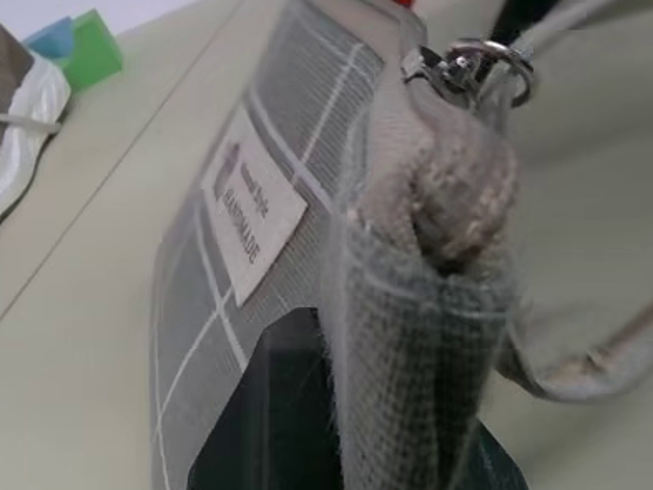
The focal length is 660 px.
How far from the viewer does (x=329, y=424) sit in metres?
0.065

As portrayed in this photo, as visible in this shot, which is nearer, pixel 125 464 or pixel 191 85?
pixel 125 464

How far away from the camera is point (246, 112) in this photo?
16.5 centimetres

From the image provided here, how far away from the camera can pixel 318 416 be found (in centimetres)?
6.5

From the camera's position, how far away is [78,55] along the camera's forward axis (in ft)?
1.804

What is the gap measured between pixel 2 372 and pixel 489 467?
0.748 ft

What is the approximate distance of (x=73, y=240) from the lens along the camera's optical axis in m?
0.315

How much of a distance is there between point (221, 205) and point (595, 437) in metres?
0.093

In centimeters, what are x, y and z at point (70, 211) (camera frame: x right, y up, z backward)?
(-14.0, 1.8, -34.9)

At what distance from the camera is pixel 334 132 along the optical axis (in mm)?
120

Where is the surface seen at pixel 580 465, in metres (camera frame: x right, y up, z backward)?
(0.045, -0.040, -0.120)

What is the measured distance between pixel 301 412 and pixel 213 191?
0.110 m

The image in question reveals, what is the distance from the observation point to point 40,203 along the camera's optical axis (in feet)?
1.249

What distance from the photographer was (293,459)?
0.061 m

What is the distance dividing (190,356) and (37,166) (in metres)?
0.344

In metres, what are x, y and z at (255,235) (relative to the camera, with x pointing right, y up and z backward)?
(-0.015, 0.002, -0.135)

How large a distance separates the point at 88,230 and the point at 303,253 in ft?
0.751

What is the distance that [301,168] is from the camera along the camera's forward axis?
0.128 meters

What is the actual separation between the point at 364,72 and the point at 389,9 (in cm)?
1.3
